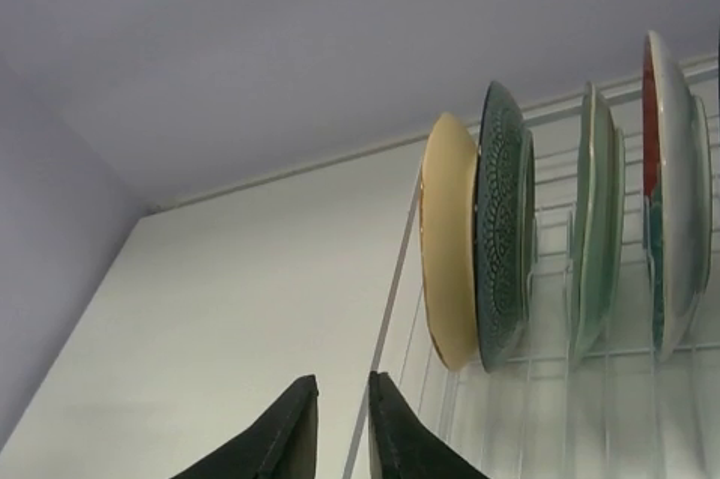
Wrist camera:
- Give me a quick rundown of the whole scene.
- Several plates and similar dishes stand on edge in a white wire rack on the right side. The left side is mostly a plain pale surface. Two dark gripper fingers poke in from the bottom, with nothing held between them.
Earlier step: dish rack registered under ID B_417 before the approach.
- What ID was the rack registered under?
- B_417
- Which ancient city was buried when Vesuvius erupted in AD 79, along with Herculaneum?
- Pompeii was buried in that eruption.
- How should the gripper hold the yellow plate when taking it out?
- Gently by the rim
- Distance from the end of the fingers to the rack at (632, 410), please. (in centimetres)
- 34.8 centimetres
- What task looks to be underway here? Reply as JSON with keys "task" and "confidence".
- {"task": "loading or unloading dishes at a rack", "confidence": "medium"}
